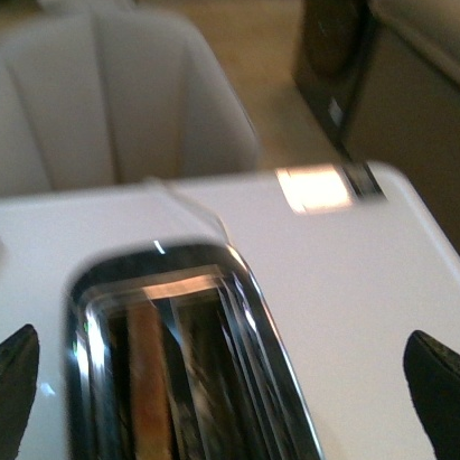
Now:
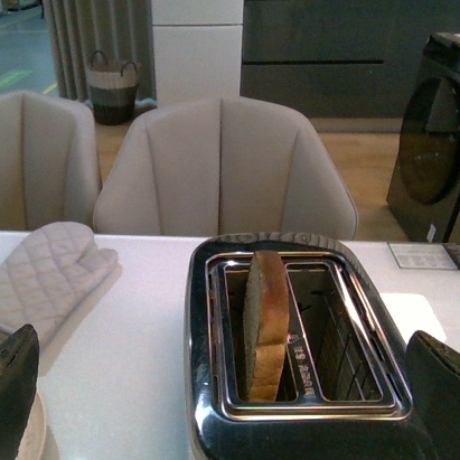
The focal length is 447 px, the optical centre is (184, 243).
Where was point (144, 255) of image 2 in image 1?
[31, 227]
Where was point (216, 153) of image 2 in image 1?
[97, 83]
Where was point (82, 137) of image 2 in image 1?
out of view
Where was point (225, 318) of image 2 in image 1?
[106, 395]
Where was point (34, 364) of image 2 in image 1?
on the gripper
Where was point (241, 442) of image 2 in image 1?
out of view
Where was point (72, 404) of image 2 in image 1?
out of view
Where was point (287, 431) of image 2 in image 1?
out of view
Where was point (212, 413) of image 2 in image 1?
out of view
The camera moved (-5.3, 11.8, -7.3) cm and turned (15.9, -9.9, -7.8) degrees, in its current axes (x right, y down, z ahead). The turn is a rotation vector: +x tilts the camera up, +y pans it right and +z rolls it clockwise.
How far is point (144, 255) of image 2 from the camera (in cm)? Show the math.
Same point in image 1: (31, 227)
Lens distortion: small
With the camera's turn undone = (31, 227) rotated by (-15.9, 9.9, 7.8) degrees = (106, 336)
Shift in y = 336 - 255 = 81 px
Pixels from centre = 336 - 243 = 93 px
Depth = (focal length * move down - pixels from centre * move ahead) / shift = (447 * 11.8 - 93 * (-7.3)) / 81 = (5274.6 - (-678.9)) / 81 = 5953.5 / 81 = 73.5 cm
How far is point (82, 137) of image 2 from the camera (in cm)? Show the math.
Same point in image 1: out of view, so can't triangulate
Estimated depth ≈ 91.4 cm
